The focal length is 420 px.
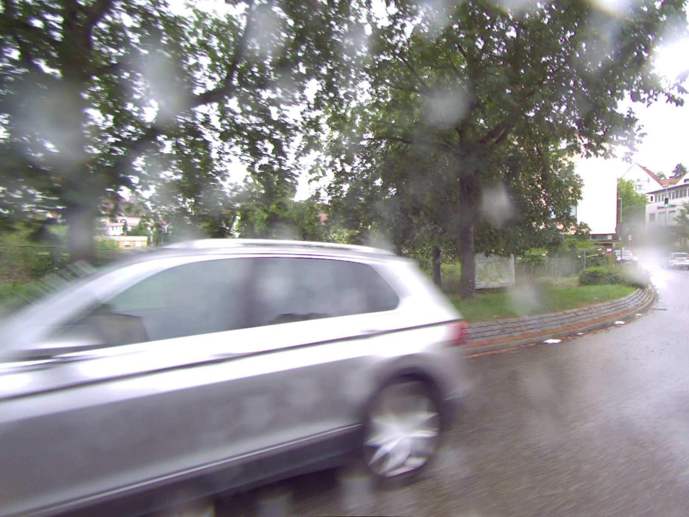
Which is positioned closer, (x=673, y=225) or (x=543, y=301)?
(x=543, y=301)

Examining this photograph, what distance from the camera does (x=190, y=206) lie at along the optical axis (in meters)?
12.8

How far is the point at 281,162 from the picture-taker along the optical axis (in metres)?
12.4

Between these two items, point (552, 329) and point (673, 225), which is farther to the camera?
point (673, 225)

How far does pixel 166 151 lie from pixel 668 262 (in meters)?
41.7

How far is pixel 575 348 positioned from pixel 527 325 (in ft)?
4.47

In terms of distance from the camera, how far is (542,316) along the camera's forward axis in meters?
9.63

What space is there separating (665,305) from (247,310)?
16.5 metres

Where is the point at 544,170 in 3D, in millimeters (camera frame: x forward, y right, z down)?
(13090, 6283, -2651)

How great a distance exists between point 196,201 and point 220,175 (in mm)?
1426

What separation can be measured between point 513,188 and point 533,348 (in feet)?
27.0

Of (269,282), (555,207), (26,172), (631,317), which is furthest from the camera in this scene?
(555,207)

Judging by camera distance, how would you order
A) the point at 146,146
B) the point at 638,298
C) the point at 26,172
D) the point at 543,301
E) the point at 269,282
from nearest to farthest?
the point at 269,282 → the point at 26,172 → the point at 146,146 → the point at 543,301 → the point at 638,298

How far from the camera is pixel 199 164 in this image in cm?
1157

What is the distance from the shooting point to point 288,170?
10605mm

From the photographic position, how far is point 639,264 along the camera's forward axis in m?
20.1

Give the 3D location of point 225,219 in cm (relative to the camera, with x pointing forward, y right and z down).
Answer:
(1184, -326, -104)

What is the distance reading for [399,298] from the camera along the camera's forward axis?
3.11 m

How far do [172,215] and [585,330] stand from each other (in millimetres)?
11693

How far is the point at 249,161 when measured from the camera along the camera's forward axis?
10.4 m

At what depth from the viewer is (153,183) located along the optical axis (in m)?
12.7

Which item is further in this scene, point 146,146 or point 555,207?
point 555,207

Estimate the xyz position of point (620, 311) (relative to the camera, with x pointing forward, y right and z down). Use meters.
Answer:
(12.27, 8.25, 1.53)
